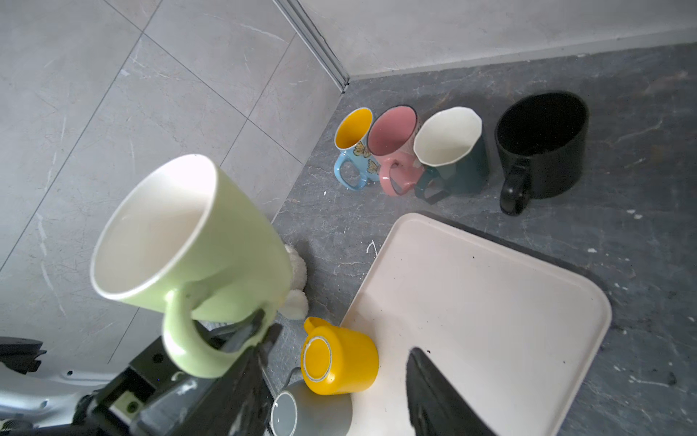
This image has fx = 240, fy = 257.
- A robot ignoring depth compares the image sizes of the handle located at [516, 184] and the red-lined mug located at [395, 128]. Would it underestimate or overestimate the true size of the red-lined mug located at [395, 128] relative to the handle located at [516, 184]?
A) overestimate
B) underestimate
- B) underestimate
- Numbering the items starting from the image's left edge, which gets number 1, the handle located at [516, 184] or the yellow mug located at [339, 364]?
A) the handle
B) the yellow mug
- B) the yellow mug
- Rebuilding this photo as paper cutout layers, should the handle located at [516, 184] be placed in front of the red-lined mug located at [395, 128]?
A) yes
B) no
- A) yes
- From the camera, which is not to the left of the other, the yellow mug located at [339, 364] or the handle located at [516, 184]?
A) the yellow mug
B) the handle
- B) the handle
